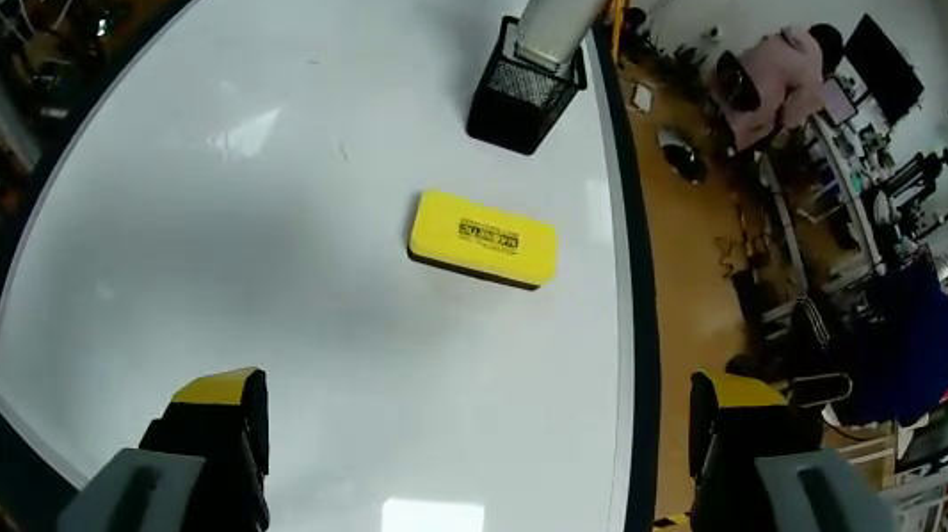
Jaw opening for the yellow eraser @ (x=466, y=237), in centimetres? ~5 cm
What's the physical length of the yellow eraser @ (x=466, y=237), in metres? ~0.11 m
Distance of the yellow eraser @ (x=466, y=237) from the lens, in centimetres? ~27 cm
